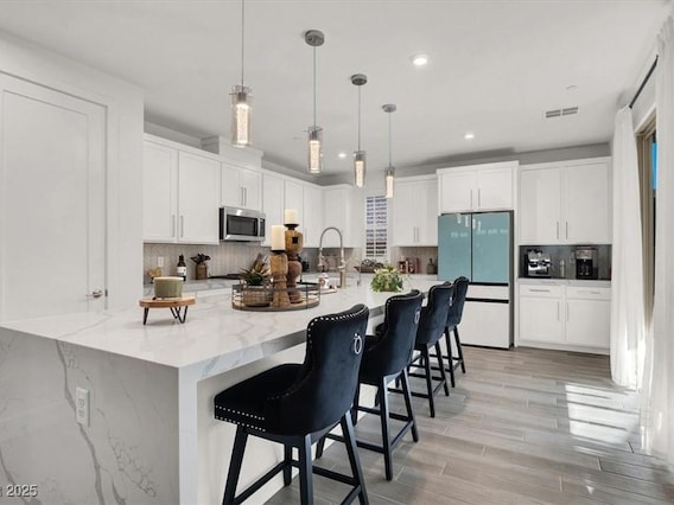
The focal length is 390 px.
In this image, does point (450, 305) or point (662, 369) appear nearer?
point (662, 369)

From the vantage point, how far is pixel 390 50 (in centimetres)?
271

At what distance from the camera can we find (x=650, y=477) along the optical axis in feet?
6.91

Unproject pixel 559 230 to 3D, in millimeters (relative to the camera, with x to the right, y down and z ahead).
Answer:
(2901, -286, 4957)

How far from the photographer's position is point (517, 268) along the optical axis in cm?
518

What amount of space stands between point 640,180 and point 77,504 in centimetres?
442

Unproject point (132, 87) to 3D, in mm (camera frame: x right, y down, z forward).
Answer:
(-1723, -1396, 3335)

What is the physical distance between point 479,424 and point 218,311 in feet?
6.67

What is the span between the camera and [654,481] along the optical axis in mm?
2062

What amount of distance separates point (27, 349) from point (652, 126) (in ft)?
14.2

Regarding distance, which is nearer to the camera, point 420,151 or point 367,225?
point 420,151

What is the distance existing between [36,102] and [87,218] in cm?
85

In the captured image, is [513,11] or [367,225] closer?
[513,11]

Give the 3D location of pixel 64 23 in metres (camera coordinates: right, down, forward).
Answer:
(-1.70, -1.44, 2.49)

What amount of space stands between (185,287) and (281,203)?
214cm

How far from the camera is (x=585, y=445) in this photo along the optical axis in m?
2.48

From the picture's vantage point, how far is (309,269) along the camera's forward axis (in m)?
6.90

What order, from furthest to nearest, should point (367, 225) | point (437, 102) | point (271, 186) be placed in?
point (367, 225) > point (271, 186) > point (437, 102)

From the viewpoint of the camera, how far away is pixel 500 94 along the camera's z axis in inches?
135

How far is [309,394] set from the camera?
1356 mm

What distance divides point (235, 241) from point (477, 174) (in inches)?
132

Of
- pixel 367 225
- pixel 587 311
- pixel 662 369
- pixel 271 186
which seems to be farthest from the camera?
pixel 367 225

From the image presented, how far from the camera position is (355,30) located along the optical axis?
8.13ft
